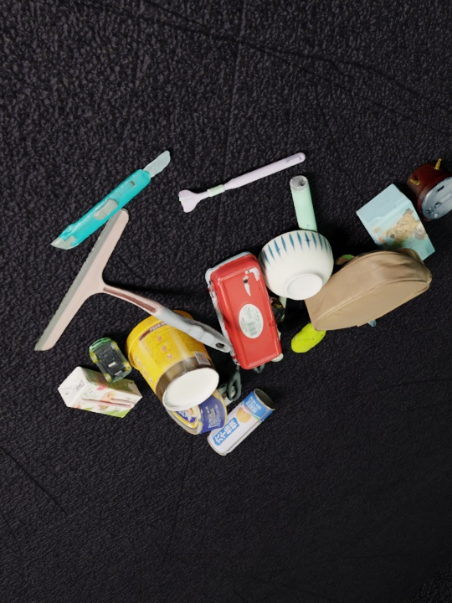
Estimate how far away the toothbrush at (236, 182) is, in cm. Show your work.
Edges: (181, 204), (300, 152)
True size across the view ≈ 17.5 cm
Apparent size = √((300 - 181)² + (204 - 152)²) = 130 px
Focal length ≈ 770 px
Depth = focal length · true size / apparent size = 770 · 17.5 / 130 = 103.7 cm
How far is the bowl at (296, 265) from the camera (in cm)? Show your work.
Edges: (259, 261), (333, 261)
True size across the view ≈ 11.3 cm
Apparent size = 333 - 259 = 74 px
Depth = focal length · true size / apparent size = 770 · 11.3 / 74 = 117.6 cm
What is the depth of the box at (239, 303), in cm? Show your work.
Edges: (228, 259), (262, 366)
True size across the view ≈ 17.3 cm
Apparent size = √((262 - 228)² + (366 - 259)²) = 112 px
Depth = focal length · true size / apparent size = 770 · 17.3 / 112 = 118.9 cm
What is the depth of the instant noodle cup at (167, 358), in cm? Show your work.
Edges: (142, 321), (205, 400)
True size across the view ≈ 15.3 cm
Apparent size = √((205 - 142)² + (400 - 321)²) = 101 px
Depth = focal length · true size / apparent size = 770 · 15.3 / 101 = 116.6 cm
